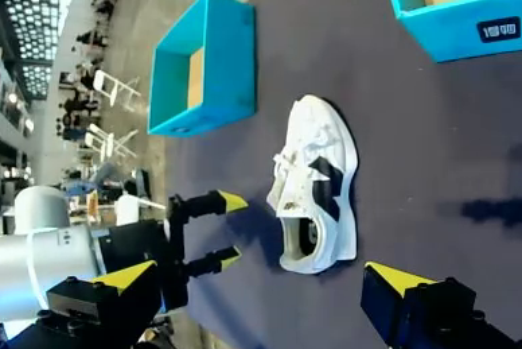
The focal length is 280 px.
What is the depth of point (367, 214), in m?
0.421
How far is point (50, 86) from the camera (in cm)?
563.2
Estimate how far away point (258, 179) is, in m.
0.631
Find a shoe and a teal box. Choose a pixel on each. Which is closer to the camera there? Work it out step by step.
Shoe: at (316, 162), depth ≈ 42.2 cm
Teal box: at (218, 24), depth ≈ 58.5 cm
Compare the depths: 42.2 < 58.5
Closer to the camera: shoe
